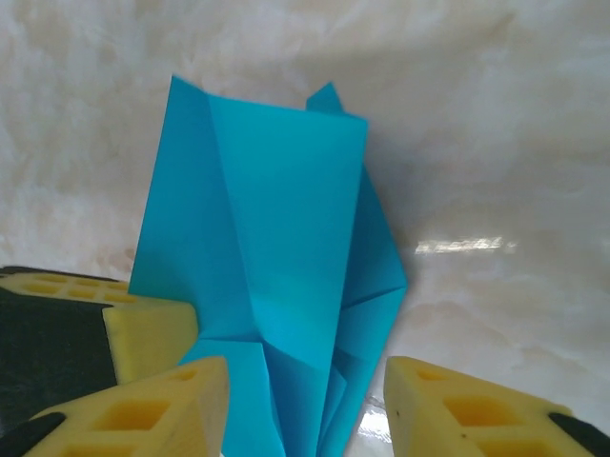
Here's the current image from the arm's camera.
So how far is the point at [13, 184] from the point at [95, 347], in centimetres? about 31.1 cm
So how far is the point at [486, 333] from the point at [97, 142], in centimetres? about 26.8 cm
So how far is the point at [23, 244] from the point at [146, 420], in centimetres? about 33.0 cm
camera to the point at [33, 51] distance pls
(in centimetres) about 30.9 cm
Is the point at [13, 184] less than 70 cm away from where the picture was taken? yep
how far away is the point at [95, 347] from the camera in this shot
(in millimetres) about 104 mm
